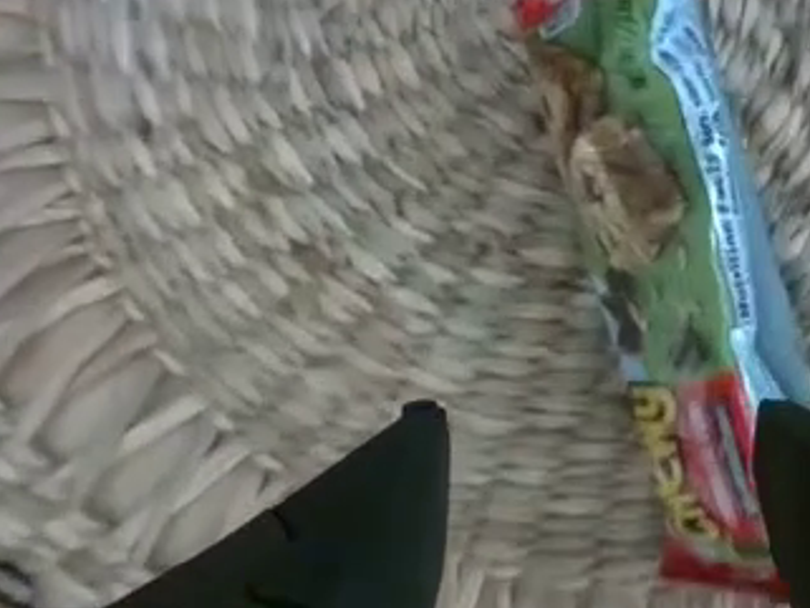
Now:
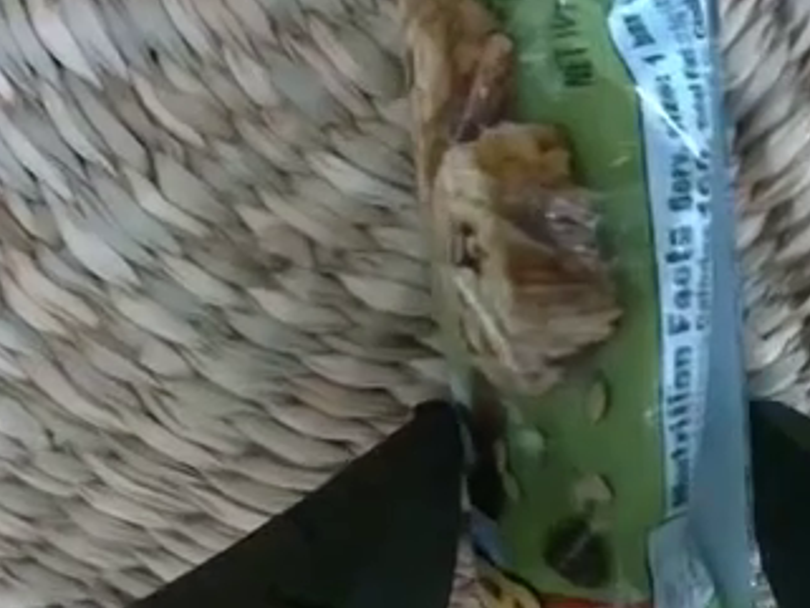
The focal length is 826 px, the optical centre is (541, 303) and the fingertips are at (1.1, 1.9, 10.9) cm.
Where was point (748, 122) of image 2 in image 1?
[747, 110]
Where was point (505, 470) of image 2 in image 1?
[638, 317]
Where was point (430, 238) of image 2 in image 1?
[571, 204]
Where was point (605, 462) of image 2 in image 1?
[694, 293]
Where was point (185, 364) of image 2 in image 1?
[433, 326]
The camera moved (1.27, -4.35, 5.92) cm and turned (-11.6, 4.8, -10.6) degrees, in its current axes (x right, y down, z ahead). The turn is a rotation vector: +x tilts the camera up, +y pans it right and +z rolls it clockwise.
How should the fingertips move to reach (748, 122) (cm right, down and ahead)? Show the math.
In image 1: (747, 110)
Lens distortion: small
With the camera's turn undone = (747, 110) rotated by (11.6, -4.8, 10.6) degrees = (735, -33)
Parallax in y = -33 − 122 = -155 px
Pixels from centre = -33 − 303 = -336 px
Depth = (focal length × move down − pixels from centre × move ahead) / parallax = (826 × (-4.35) − (-336) × 5.92) / (-155) = (-3593.1 − (-1989.12)) / (-155) = -1603.98 / (-155) = 10.3 cm
Right of the camera = (x − centre x) × depth / focal length = (748 − 541) × 10.3 / 826 = 2.6 cm
Down from the camera = (y − centre y) × depth / focal length = (122 − 303) × 10.3 / 826 = -2.3 cm
From the fingertips = (right, down, depth) − fingertips = (2.6, -2.3, 10.3) − (1.1, 1.9, 10.9) = (1.5, -4.2, -0.6) cm
Would the fingertips close on that exact spot? no
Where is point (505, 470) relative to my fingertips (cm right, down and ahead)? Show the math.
In image 1: (638, 317)
Lens distortion: small
With the camera's turn undone = (638, 317) rotated by (11.6, -4.8, 10.6) degrees = (581, 161)
Parallax in y = 161 − 470 = -309 px
Pixels from centre = 161 − 303 = -142 px
Depth = (focal length × move down − pixels from centre × move ahead) / parallax = (826 × (-4.35) − (-142) × 5.92) / (-309) = (-3593.1 − (-840.64)) / (-309) = -2752.46 / (-309) = 8.9 cm
Right of the camera = (x − centre x) × depth / focal length = (505 − 541) × 8.9 / 826 = -0.4 cm
Down from the camera = (y − centre y) × depth / focal length = (470 − 303) × 8.9 / 826 = 1.8 cm
From the fingertips = (right, down, depth) − fingertips = (-0.4, 1.8, 8.9) − (1.1, 1.9, 10.9) = (-1.5, -0.1, -2.0) cm
Would the fingertips close on that exact spot? yes
